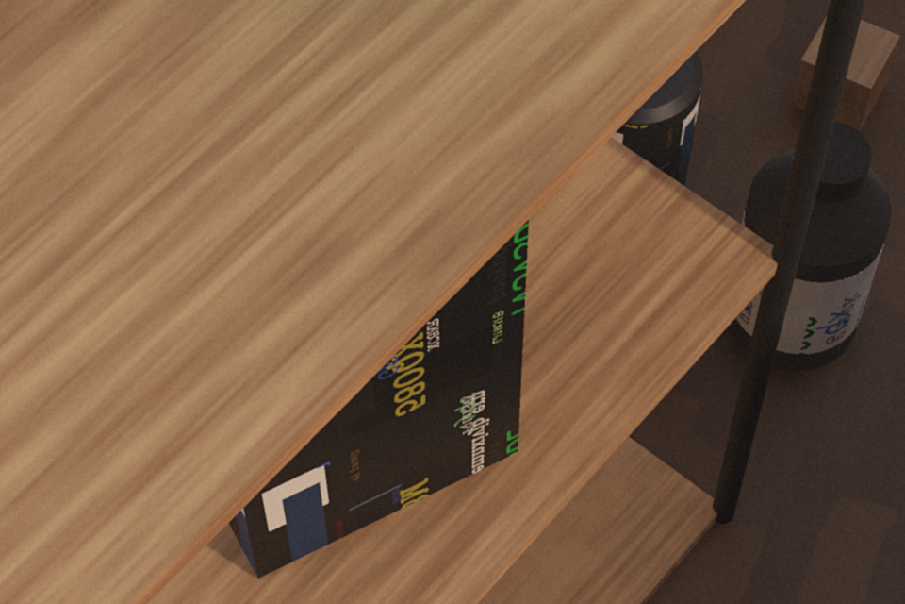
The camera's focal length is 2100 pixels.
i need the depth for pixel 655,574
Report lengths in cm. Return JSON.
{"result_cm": 85.9}
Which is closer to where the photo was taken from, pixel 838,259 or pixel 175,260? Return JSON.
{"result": "pixel 175,260"}
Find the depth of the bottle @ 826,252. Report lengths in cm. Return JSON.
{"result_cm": 83.9}
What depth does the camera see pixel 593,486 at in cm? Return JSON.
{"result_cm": 87.9}
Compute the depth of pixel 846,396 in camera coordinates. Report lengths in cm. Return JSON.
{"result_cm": 90.8}
